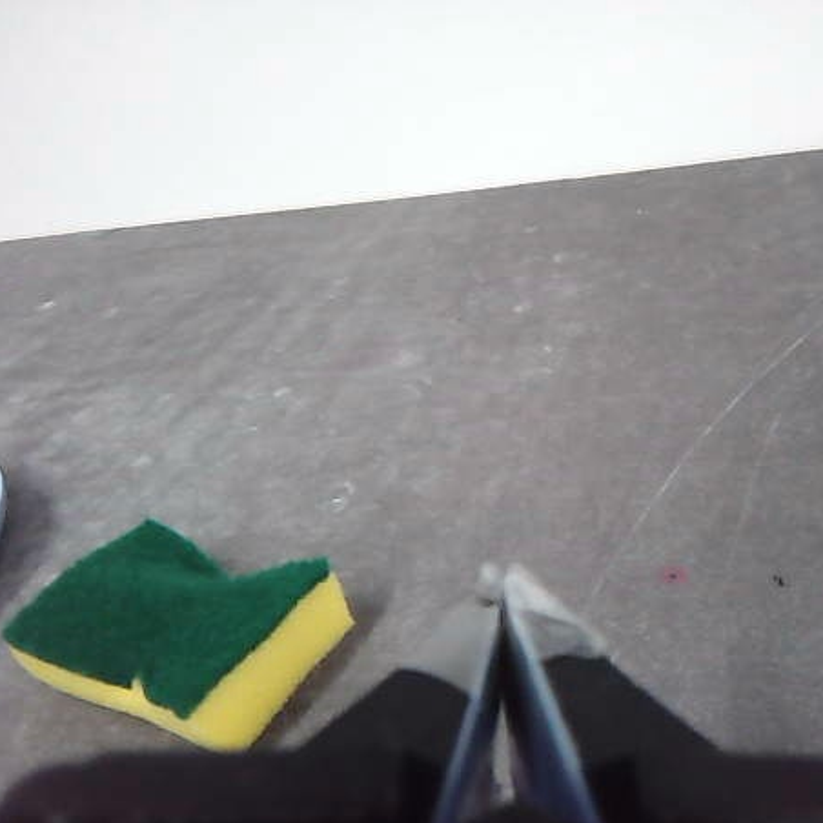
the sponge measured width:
0.061 m
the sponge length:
0.100 m
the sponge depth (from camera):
0.278 m
